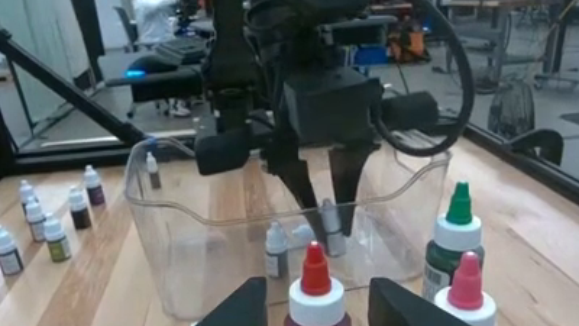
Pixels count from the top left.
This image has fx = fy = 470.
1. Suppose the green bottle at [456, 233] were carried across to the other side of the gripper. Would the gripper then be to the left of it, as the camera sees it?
no
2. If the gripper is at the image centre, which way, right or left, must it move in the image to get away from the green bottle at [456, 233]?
left
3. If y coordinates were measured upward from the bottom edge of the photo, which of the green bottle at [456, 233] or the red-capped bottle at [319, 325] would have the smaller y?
the red-capped bottle
